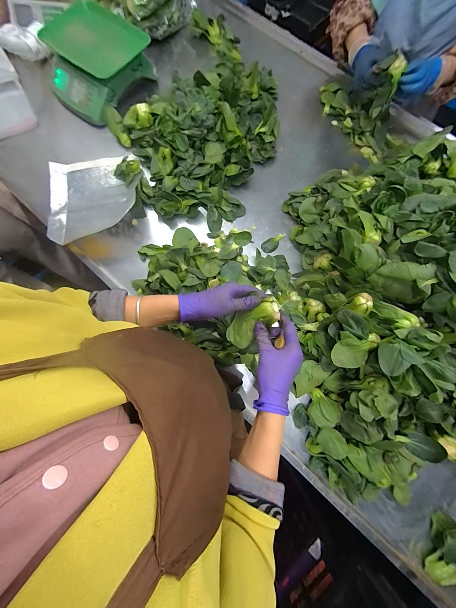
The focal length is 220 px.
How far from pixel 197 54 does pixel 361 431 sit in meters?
1.36

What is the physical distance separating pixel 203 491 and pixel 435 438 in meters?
0.57

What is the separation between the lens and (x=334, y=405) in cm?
52.2

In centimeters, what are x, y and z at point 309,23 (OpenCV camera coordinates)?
(39.5, -135.9, 107.9)

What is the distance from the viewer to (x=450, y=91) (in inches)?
24.89

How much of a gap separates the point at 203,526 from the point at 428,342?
1.461ft

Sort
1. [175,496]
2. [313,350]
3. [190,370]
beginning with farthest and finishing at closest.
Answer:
[313,350]
[190,370]
[175,496]

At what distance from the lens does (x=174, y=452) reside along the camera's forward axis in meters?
0.19

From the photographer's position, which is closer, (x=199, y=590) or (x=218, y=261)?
(x=199, y=590)

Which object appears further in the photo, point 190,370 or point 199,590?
point 190,370

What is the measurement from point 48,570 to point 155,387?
0.391 feet

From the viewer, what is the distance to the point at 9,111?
72.6 centimetres

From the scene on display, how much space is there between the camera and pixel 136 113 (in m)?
0.64

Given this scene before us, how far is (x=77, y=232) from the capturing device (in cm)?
60.6

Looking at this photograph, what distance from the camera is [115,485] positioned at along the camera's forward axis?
0.14m

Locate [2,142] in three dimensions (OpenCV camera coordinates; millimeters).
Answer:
(-712, -511, 703)

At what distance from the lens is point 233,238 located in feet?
2.13

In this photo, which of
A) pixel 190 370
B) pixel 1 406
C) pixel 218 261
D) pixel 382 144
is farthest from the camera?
pixel 382 144

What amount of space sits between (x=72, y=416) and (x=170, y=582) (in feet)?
0.41

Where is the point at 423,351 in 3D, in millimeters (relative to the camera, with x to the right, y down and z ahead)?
(347, 85, 394)

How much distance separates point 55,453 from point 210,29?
49.81 inches

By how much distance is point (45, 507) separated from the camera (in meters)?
0.12

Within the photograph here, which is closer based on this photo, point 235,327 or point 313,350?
point 235,327
